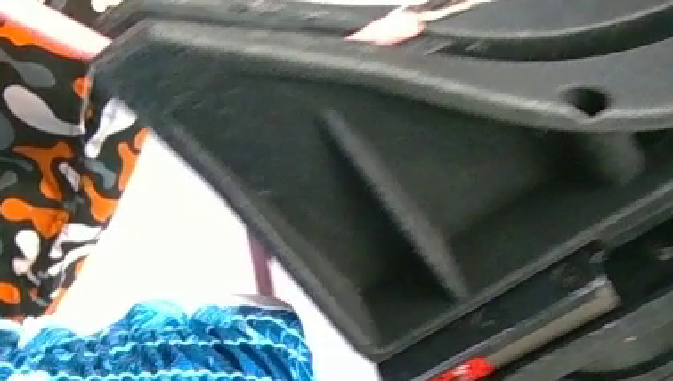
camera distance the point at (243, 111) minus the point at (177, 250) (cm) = -64
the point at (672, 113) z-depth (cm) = 13
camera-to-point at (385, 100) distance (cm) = 13
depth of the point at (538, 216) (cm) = 15
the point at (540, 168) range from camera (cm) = 15
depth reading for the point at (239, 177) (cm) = 14
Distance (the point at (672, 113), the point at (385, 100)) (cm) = 5
